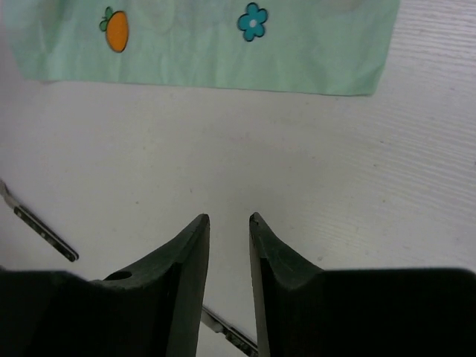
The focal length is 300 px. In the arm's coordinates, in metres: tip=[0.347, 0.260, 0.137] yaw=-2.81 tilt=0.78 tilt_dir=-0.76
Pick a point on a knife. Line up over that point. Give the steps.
Knife: at (24, 213)
Going straight down, the gripper lands at: (286, 180)
Error right in the picture ≈ -0.362 m
Error up in the picture ≈ -0.070 m
Picture right, in the arm's axes = (cos(yaw), sin(yaw)) = (cos(-2.81), sin(-2.81)) = (-0.946, -0.326)
Picture up, in the arm's axes = (-sin(yaw), cos(yaw)) = (0.326, -0.946)
Move = error right × picture right + error up × picture up = -0.362 × (-0.946, -0.326) + (-0.070) × (0.326, -0.946) = (0.320, 0.184) m
Target = tip + move = (0.347, 0.260) + (0.320, 0.184) = (0.667, 0.444) m
Length of the move = √(0.320² + 0.184²) = 0.369 m
Lined up already (within 0.02 m)? 0.369 ≥ 0.02, so no
